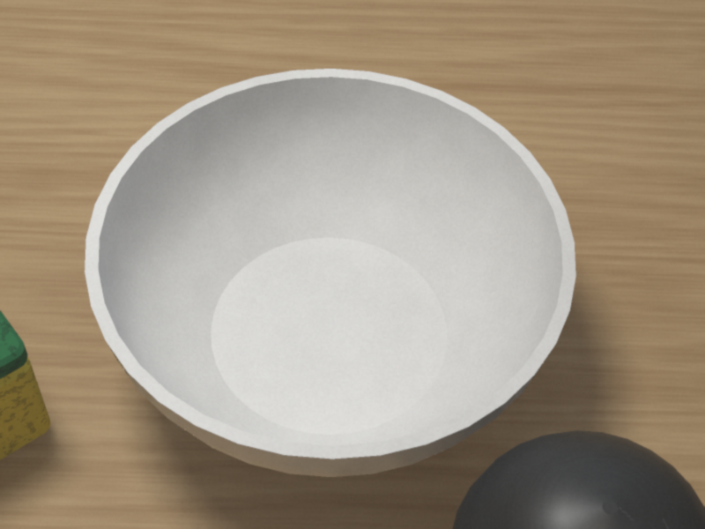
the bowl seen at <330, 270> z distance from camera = 32.0 centimeters.
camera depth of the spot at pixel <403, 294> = 31.6 centimeters.
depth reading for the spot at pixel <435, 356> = 30.4 centimeters.
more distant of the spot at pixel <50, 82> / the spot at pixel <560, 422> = The spot at pixel <50, 82>.
